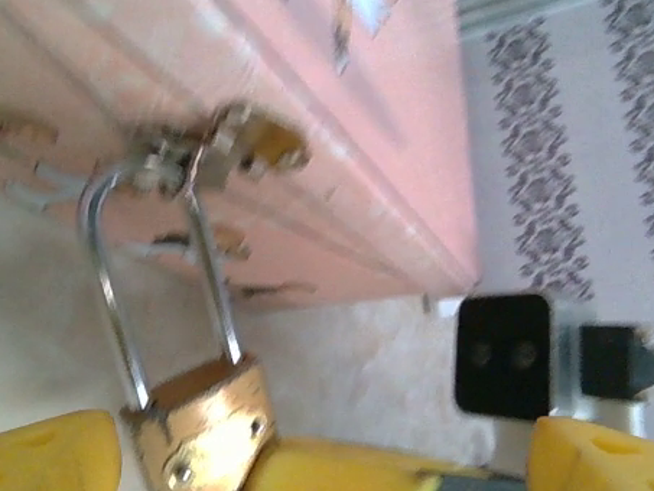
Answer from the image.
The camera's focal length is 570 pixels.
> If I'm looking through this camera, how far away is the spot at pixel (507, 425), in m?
0.185 meters
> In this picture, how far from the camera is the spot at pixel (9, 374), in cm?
13.1 centimeters
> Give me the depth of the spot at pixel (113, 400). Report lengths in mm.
157 millimeters
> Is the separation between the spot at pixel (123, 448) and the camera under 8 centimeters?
no
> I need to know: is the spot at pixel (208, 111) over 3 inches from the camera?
yes
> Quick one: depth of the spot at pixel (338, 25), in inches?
4.7 inches
